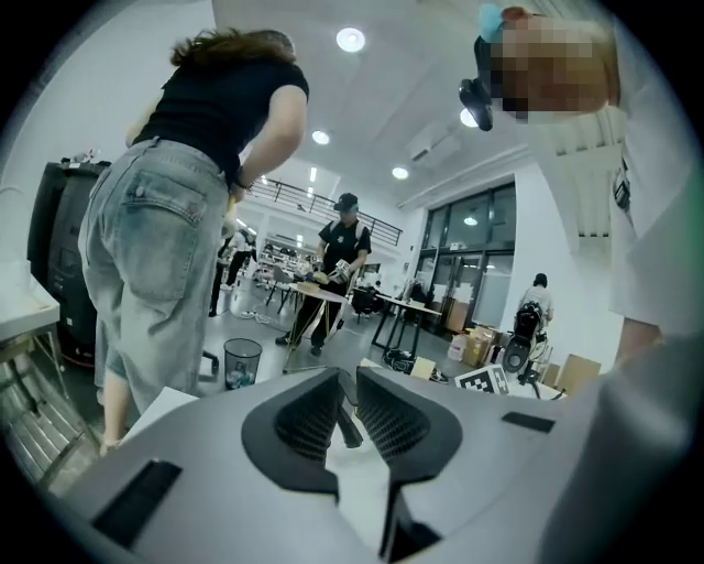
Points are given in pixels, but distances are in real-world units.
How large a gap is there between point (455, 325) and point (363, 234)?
154.31 inches

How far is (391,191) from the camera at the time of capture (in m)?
6.307

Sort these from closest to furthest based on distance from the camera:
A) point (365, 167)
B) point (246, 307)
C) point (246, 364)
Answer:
point (246, 364)
point (246, 307)
point (365, 167)

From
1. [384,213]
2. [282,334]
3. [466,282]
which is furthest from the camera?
[384,213]

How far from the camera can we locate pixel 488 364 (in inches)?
73.49

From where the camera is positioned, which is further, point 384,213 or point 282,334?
point 384,213

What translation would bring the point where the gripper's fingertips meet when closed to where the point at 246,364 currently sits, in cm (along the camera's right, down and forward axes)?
(-63.3, 42.9, 73.5)

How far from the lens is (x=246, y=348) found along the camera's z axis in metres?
0.941

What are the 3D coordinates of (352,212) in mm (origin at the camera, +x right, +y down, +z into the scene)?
(10, -656, 1451)

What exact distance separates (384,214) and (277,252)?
450.8 cm

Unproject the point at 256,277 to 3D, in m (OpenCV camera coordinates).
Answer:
(-3.055, -0.214, 4.954)

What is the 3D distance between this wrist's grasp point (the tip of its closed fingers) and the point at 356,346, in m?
2.259

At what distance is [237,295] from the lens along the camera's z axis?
8.978 ft

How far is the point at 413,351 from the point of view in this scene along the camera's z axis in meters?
2.054

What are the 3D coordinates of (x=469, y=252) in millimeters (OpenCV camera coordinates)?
(3242, -851, 3989)

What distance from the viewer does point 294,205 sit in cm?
574.9

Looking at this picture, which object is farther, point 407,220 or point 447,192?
point 407,220

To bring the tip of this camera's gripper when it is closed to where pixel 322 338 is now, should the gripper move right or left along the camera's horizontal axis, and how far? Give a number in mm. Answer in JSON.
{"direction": "left", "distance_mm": 308}

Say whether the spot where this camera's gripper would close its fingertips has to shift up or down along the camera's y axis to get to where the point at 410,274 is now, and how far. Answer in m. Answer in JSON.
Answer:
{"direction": "up", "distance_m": 0.375}

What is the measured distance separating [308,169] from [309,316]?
22.167 feet

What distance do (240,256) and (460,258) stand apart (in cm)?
554.4

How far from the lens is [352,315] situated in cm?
426.0

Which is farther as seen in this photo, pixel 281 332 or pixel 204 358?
pixel 281 332

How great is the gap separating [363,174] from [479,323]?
6.309 m

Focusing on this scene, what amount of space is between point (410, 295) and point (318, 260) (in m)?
4.433

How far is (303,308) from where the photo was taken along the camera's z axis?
155.8 cm

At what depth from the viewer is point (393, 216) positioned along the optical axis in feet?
22.045
